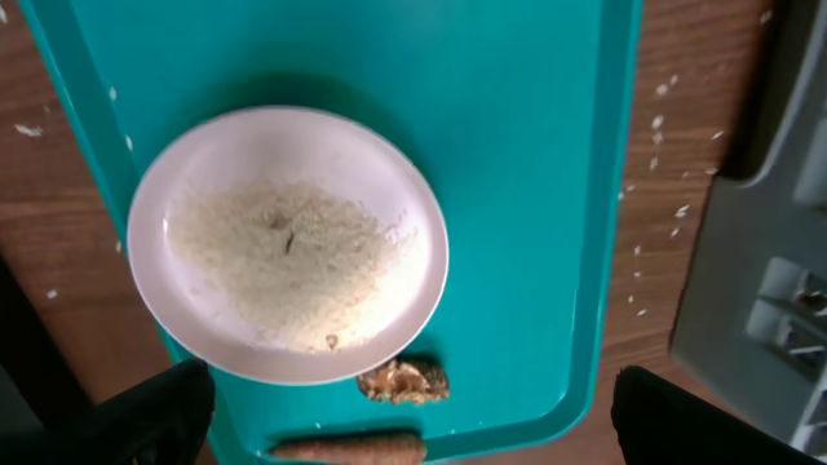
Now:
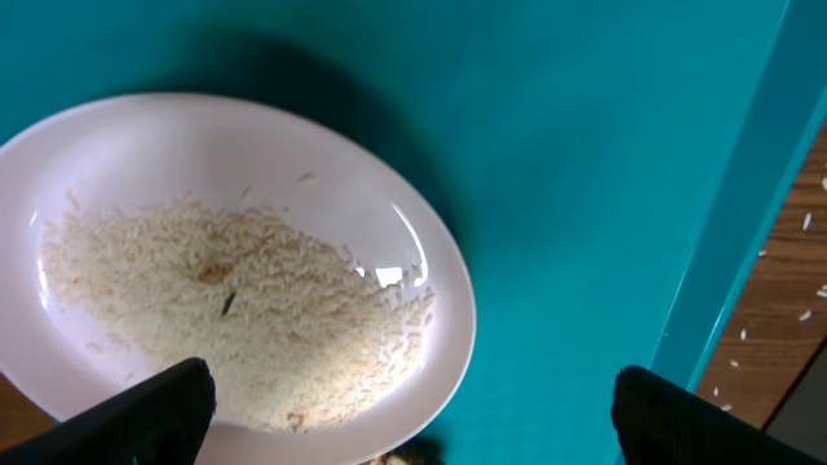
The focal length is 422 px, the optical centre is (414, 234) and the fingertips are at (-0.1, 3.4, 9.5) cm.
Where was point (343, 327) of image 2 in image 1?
[362, 259]
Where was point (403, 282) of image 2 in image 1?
[399, 223]
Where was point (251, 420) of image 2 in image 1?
[301, 344]
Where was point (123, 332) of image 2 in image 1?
[215, 277]
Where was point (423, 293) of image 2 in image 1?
[412, 231]
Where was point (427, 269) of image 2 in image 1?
[414, 212]
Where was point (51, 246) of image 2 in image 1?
[174, 217]
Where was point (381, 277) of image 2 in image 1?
[385, 220]
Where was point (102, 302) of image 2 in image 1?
[205, 254]
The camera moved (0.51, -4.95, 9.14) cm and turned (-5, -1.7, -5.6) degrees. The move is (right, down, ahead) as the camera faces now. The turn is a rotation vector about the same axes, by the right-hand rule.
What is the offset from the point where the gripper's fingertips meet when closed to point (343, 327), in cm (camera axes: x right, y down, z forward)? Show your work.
Match in image 1: (362, 259)
Lens distortion: small
With the camera's turn undone = (362, 259) rotated by (5, 1.7, 5.6) degrees = (374, 218)
Parallax in y = 218 - 327 = -109 px
Pixels from centre = 218 - 234 = -16 px
Depth = (focal length · move down - pixels from centre · move ahead) / parallax = (422 · (-4.95) - (-16) · 9.14) / (-109) = (-2088.9 - (-146.24)) / (-109) = -1942.66 / (-109) = 17.8 cm
Right of the camera = (x - centre x) · depth / focal length = (343 - 414) · 17.8 / 422 = -3.0 cm
Down from the camera = (y - centre y) · depth / focal length = (327 - 234) · 17.8 / 422 = 3.9 cm
Offset = (right, down, depth) - fingertips = (-3.0, 3.9, 17.8) - (-0.1, 3.4, 9.5) = (-2.9, 0.5, 8.3) cm
Is that point where the fingertips would close? no
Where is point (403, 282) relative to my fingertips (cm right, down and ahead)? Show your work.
Match in image 1: (399, 223)
Lens distortion: small
With the camera's turn undone = (399, 223) rotated by (5, 1.7, 5.6) degrees = (414, 185)
Parallax in y = 185 - 282 = -97 px
Pixels from centre = 185 - 234 = -49 px
Depth = (focal length · move down - pixels from centre · move ahead) / parallax = (422 · (-4.95) - (-49) · 9.14) / (-97) = (-2088.9 - (-447.86)) / (-97) = -1641.04 / (-97) = 16.9 cm
Right of the camera = (x - centre x) · depth / focal length = (403 - 414) · 16.9 / 422 = -0.4 cm
Down from the camera = (y - centre y) · depth / focal length = (282 - 234) · 16.9 / 422 = 1.9 cm
Offset = (right, down, depth) - fingertips = (-0.4, 1.9, 16.9) - (-0.1, 3.4, 9.5) = (-0.3, -1.5, 7.4) cm
Is that point where the fingertips would close? no
